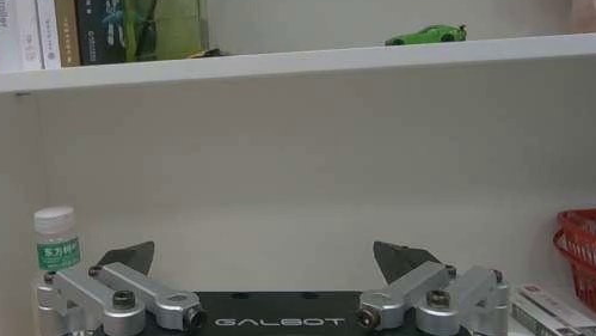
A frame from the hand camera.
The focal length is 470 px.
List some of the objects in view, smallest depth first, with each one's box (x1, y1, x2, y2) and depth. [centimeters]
- white round container: [33, 206, 81, 271]; 47.4 cm
- green toy car: [385, 25, 467, 47]; 48.7 cm

